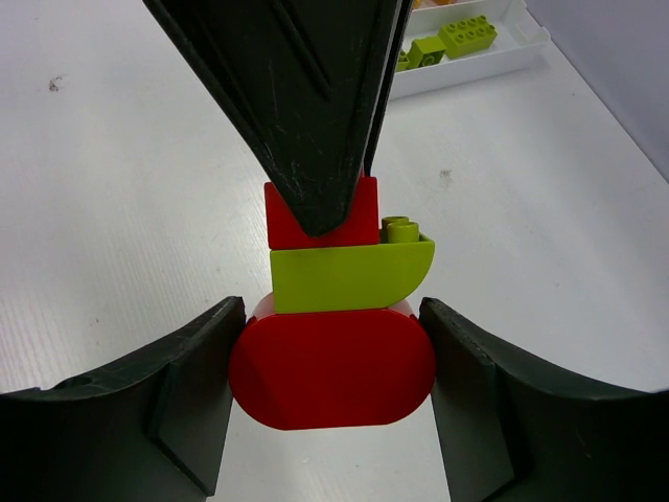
Of the point at x=663, y=355 and the point at x=633, y=54, the one in front from the camera's view is the point at x=663, y=355.
Between the point at x=518, y=364 and the point at x=532, y=154, the nearer to the camera turns out to be the point at x=518, y=364.
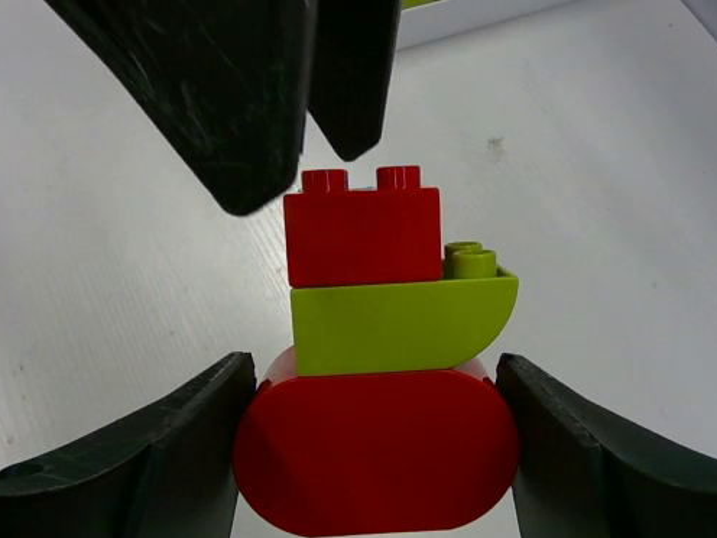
Of the point at x=237, y=26 and the point at x=94, y=96, the one in front from the camera's view is the point at x=237, y=26.
Between the point at x=114, y=250 and the point at x=515, y=80, the nearer to the camera turns out to be the point at x=114, y=250.
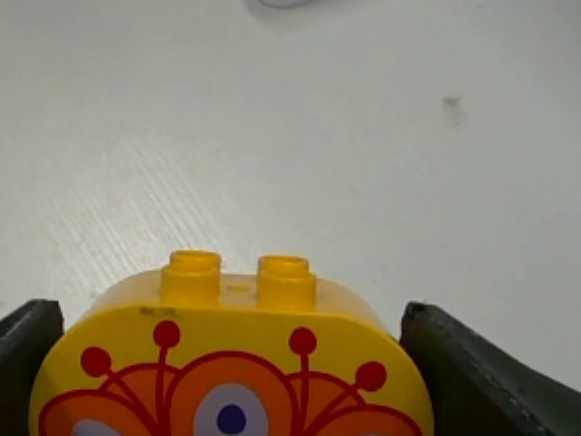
Of the point at x=501, y=21 and the point at x=196, y=130, the one in front from the camera's view is the point at x=196, y=130.
Between the point at x=561, y=356 and the point at x=51, y=332, the nearer to the camera turns out to be the point at x=51, y=332.
